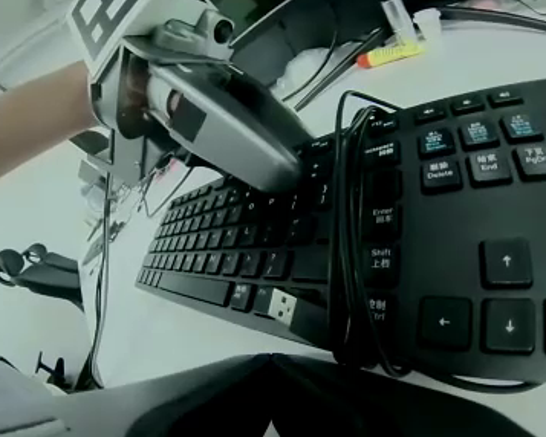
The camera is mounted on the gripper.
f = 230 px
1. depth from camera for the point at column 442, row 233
Approximately 2.8 inches.
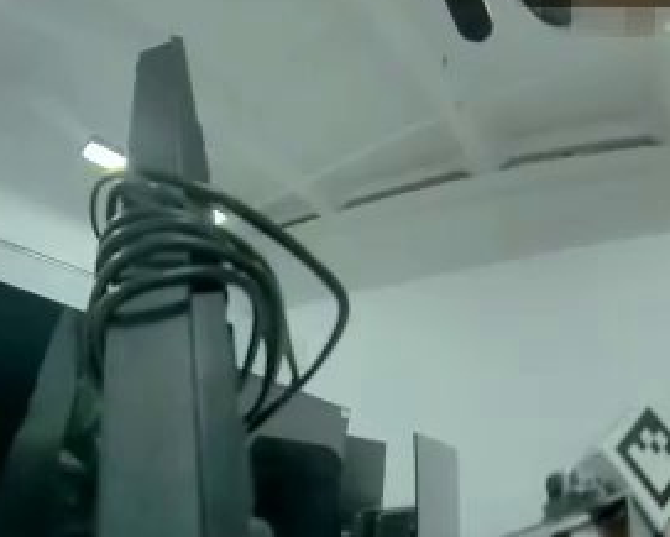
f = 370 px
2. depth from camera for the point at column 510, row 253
Approximately 117.3 inches.
